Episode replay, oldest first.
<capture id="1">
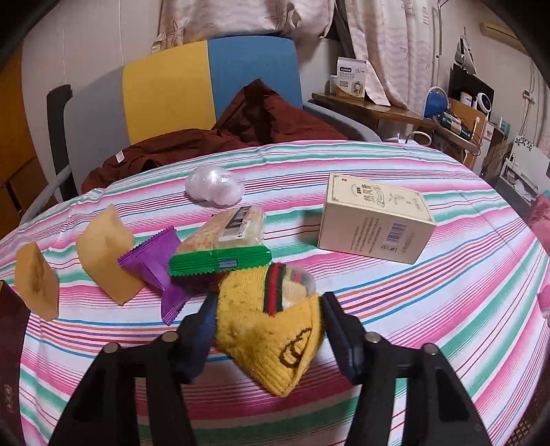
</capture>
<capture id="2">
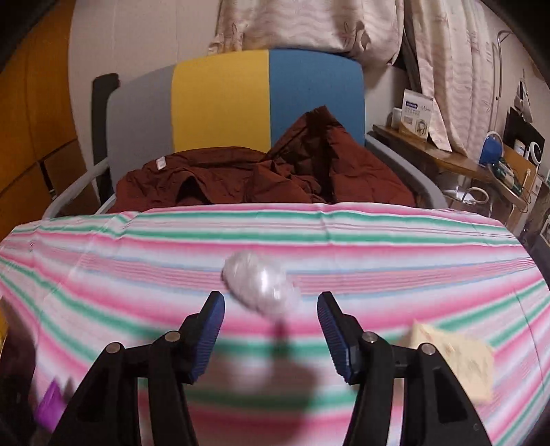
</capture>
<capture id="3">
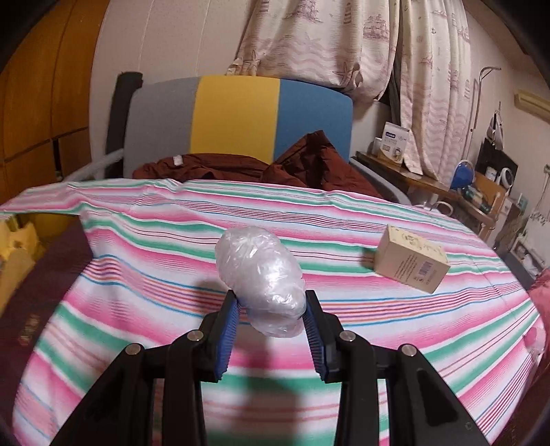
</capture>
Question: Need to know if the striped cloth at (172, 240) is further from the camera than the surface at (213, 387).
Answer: yes

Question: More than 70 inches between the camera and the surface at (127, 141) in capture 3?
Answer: no

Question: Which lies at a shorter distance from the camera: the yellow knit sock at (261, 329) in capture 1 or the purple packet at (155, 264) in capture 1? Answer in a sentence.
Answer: The yellow knit sock is the nearer one.

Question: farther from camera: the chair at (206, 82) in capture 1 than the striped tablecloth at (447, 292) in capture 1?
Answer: yes

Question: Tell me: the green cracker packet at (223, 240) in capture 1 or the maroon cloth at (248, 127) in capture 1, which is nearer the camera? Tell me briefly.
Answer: Should be the green cracker packet.

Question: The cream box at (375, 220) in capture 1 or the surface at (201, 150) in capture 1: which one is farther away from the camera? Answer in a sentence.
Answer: I'd go with the surface at (201, 150) in capture 1.

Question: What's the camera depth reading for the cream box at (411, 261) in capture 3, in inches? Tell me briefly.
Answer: Close to 8.4 inches.

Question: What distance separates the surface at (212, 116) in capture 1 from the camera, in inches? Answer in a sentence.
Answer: I'd estimate 27.7 inches.

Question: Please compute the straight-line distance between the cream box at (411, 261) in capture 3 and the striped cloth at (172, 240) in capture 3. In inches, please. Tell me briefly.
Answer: Straight line: 11.4 inches.

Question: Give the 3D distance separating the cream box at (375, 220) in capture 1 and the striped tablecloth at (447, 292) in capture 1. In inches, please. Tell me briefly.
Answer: Just about 3.9 inches.

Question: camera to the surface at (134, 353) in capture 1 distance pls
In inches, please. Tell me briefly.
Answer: Estimated at 2.4 inches.

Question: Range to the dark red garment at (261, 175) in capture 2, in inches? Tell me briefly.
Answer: Maybe 16.1 inches.

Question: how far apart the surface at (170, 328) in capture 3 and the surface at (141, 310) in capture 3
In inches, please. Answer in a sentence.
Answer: They're about 1.3 inches apart.

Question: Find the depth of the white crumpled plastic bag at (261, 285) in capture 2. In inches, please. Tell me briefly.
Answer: Somewhere near 6.4 inches.

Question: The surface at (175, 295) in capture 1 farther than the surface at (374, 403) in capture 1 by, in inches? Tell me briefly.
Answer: Just about 3.5 inches.

